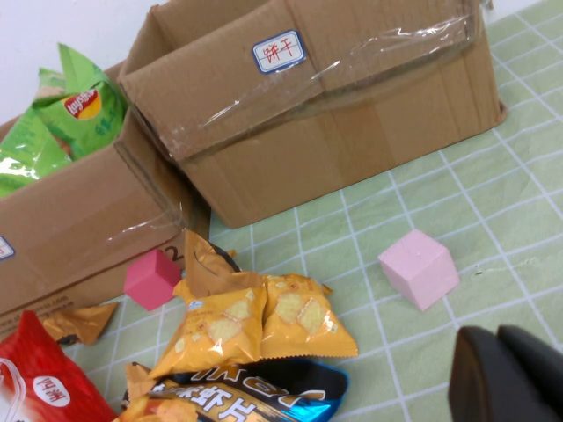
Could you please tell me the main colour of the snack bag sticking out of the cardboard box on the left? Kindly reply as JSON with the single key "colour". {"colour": "green"}
How far from the camera would you say the yellow bags near x=259, y=321 is (cm)? Answer in a sentence. The picture puts the yellow bags near x=259, y=321 at a depth of 37cm.
Which object has the greater depth, pixel x=237, y=263 or pixel x=438, y=362? Answer in a sentence. Between pixel x=438, y=362 and pixel x=237, y=263, the one that lies farther from the camera is pixel x=237, y=263.
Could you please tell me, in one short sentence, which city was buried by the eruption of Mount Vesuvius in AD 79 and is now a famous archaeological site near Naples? Pompeii was buried by the eruption of Mount Vesuvius in AD 79.
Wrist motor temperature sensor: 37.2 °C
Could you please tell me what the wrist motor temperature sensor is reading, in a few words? 37.2 °C
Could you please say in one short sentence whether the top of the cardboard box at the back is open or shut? The top of the box at the back is open.
Where along the depth axis is pixel x=152, y=41, counting from the camera (cm)? Tell me briefly. The range from the camera to pixel x=152, y=41 is 53cm.
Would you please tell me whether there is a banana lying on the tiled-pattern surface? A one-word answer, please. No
Given pixel x=269, y=47 and the pink cube near x=419, y=266, return the one farther from the camera. Answer in a sentence. Checking pixel x=269, y=47 against the pink cube near x=419, y=266, the farther from the camera turns out to be pixel x=269, y=47.
